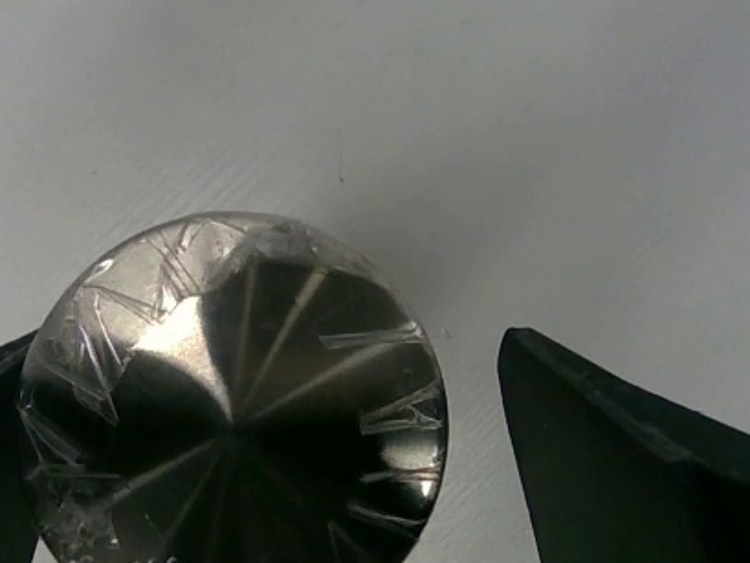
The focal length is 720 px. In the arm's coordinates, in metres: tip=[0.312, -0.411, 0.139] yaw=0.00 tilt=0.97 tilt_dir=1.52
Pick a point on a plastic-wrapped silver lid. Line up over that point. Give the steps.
Plastic-wrapped silver lid: at (233, 402)
Going straight down, the gripper lands at: (290, 340)
Offset right in the image ≈ -0.010 m
Offset up in the image ≈ -0.008 m
Image right, in the arm's axes = (cos(yaw), sin(yaw)) = (cos(0.00), sin(0.00)) = (1.000, 0.000)
Image up, in the arm's axes = (-sin(yaw), cos(yaw)) = (0.000, 1.000)
Move = offset right × image right + offset up × image up = -0.010 × (1.000, 0.000) + (-0.008) × (0.000, 1.000) = (-0.010, -0.008) m
New position = tip + move = (0.312, -0.411) + (-0.010, -0.008) = (0.302, -0.419) m
Distance to move = √((-0.010)² + (-0.008)²) = 0.013 m
Lined up before the move (within 0.02 m)? 0.013 < 0.02, so yes
